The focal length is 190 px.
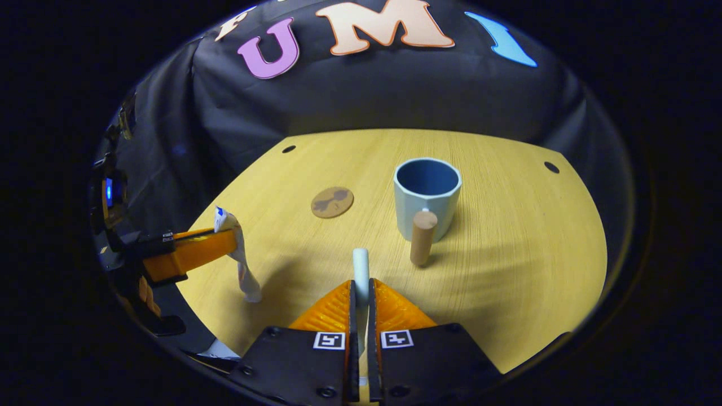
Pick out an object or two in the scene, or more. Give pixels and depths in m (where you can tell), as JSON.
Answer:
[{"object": "light blue cup", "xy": [426, 194]}, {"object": "pale toothbrush", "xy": [360, 265], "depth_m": 0.138}, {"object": "tube", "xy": [242, 265], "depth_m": 0.165}, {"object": "yellow wooden desktop", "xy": [507, 254], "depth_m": 0.182}, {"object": "wooden handle", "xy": [422, 239], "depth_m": 0.153}]

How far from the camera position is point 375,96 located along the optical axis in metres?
0.464

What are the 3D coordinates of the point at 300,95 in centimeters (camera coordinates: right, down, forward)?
(-21.4, -44.5, 48.7)

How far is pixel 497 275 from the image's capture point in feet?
0.546

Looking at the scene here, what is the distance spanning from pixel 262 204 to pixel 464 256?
1.352 ft

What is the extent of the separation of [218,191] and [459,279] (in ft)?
3.694

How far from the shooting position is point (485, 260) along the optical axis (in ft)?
0.615

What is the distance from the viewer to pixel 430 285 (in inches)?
7.34

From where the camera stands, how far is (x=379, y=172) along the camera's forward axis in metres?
0.374

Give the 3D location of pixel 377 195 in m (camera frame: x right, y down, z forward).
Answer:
(0.028, -0.025, 0.321)

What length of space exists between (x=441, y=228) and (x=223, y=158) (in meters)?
0.959

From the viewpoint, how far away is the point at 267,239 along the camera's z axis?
29.1cm

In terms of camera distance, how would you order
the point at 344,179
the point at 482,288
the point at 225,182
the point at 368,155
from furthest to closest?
the point at 225,182, the point at 368,155, the point at 344,179, the point at 482,288

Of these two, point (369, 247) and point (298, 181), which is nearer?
point (369, 247)

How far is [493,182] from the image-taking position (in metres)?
0.286

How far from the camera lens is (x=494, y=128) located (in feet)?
1.309

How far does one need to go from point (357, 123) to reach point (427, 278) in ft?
1.896

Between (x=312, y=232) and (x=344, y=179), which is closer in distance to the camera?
(x=312, y=232)
